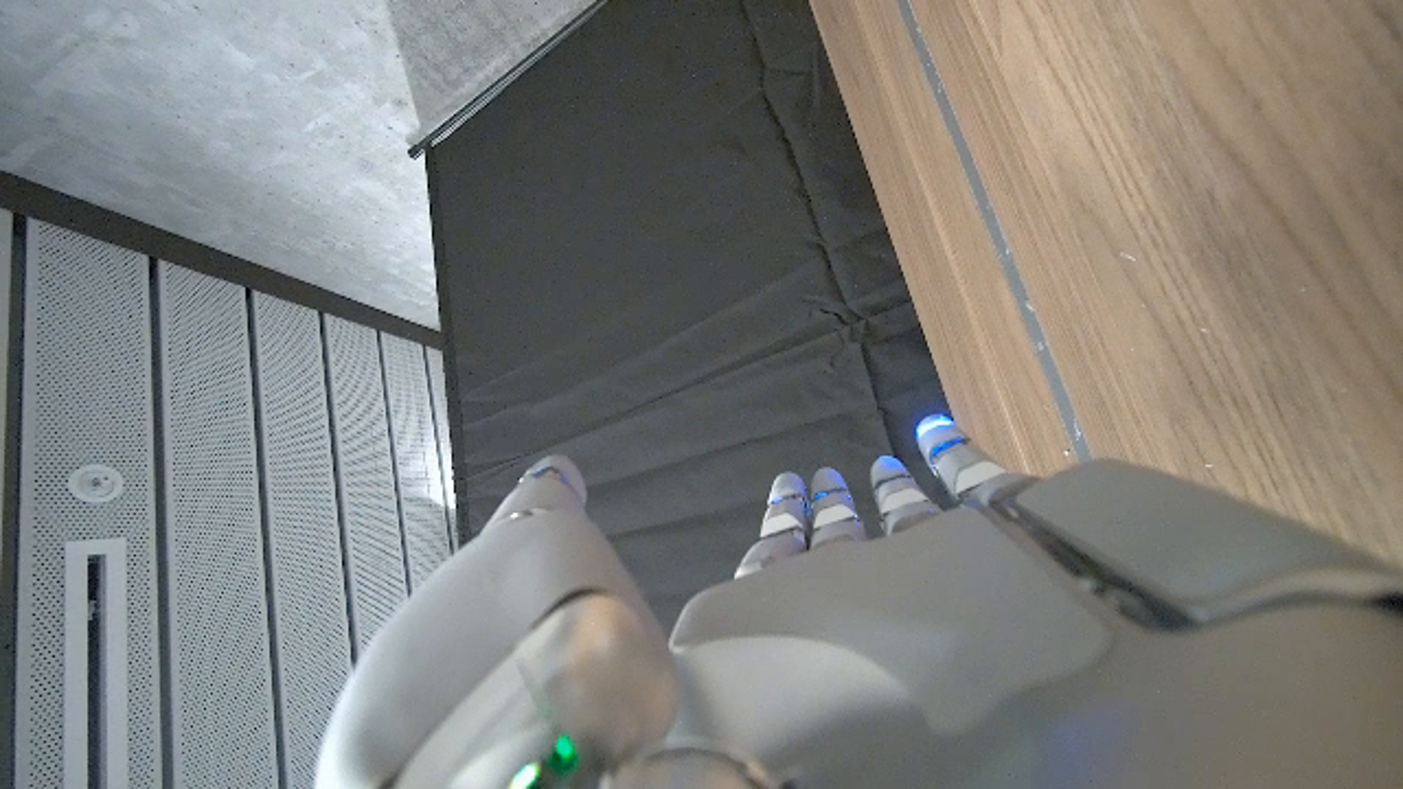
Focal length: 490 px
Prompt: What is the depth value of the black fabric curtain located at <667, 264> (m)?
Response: Roughly 0.815 meters from the viewpoint.

